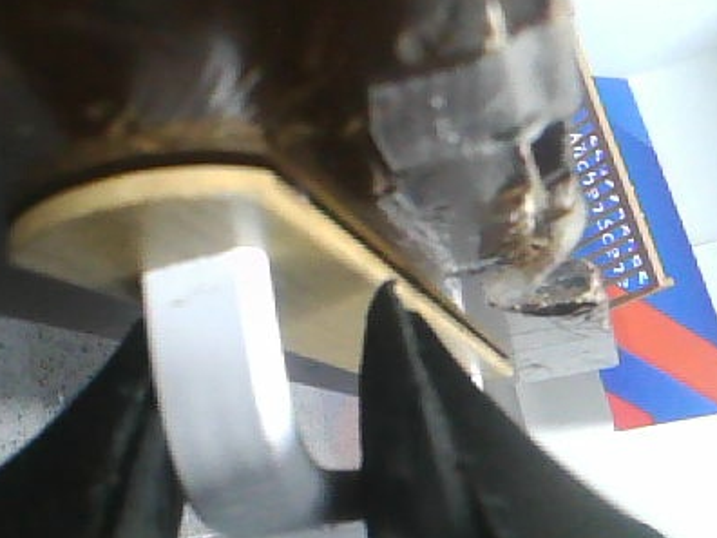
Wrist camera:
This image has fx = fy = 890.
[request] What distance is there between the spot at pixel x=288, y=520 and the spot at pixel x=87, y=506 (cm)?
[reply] 3.2 centimetres
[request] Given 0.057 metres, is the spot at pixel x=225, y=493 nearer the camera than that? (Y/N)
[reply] N
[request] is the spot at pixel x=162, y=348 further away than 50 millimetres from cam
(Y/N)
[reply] Y
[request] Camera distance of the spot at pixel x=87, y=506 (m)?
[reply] 0.076 metres
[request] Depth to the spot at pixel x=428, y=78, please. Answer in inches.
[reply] 3.4 inches
